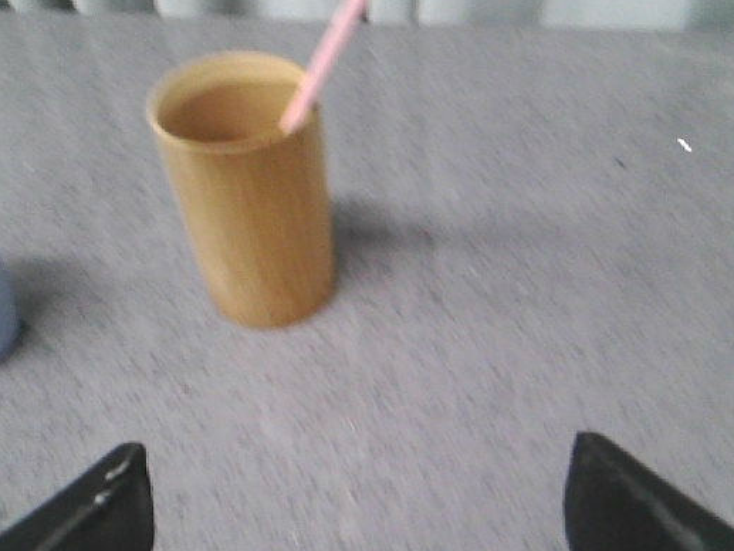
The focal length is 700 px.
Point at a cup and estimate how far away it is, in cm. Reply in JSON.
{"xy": [250, 186], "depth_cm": 32.5}
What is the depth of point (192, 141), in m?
0.37
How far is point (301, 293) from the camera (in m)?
0.39
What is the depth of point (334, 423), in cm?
36.7
